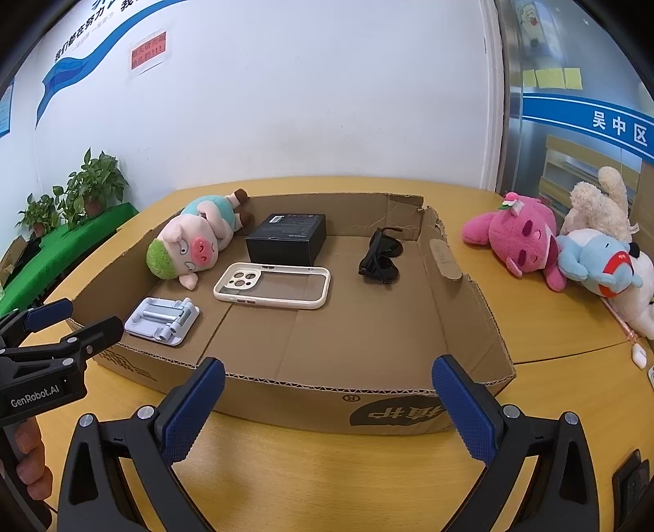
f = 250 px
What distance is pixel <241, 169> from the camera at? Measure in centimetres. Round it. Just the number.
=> 90
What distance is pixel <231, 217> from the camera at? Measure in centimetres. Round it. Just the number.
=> 41
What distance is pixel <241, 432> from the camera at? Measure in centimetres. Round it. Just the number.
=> 18
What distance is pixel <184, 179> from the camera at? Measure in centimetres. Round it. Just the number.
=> 94
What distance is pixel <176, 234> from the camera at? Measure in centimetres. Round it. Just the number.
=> 30
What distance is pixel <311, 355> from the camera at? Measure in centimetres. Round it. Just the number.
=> 25
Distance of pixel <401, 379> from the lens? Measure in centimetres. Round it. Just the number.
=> 22
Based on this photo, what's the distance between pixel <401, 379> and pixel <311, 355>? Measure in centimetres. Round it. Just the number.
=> 9
